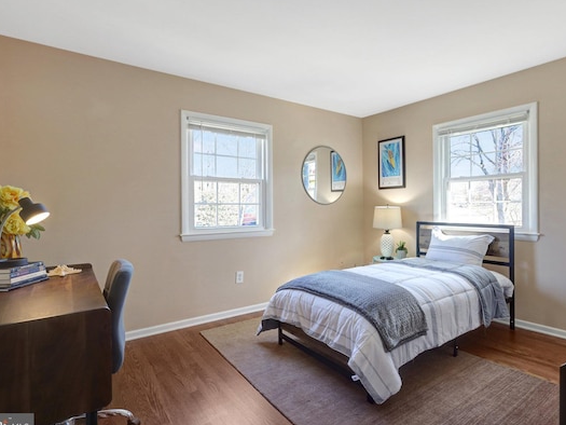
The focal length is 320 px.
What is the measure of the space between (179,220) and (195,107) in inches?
46.1

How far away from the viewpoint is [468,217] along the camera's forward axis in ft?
11.3

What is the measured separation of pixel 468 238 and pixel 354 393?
79.8 inches

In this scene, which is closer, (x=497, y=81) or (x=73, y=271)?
(x=73, y=271)

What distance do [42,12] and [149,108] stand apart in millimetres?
989

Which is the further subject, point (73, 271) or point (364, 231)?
point (364, 231)

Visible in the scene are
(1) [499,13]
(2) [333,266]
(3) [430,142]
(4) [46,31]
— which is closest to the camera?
(1) [499,13]

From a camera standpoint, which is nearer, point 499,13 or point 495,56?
point 499,13

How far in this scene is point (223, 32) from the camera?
7.88 ft

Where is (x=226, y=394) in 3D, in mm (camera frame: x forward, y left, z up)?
(2119, 358, -1184)

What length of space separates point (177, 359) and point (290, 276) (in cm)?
171

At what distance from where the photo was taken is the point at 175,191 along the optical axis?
127 inches

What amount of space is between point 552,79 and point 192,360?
397cm

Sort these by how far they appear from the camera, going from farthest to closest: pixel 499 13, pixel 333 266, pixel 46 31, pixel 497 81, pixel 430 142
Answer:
pixel 333 266
pixel 430 142
pixel 497 81
pixel 46 31
pixel 499 13

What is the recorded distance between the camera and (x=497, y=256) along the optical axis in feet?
10.0

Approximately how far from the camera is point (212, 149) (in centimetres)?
347

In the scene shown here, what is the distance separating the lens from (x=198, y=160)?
133 inches

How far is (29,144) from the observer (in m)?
2.62

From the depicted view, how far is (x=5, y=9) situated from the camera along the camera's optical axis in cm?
220

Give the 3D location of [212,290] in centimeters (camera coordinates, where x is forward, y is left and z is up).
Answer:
(345, 73, -83)

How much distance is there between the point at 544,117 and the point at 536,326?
1.97 meters

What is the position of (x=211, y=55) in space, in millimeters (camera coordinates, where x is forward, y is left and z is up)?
(2766, 605, 1354)

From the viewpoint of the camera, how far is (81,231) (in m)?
2.80
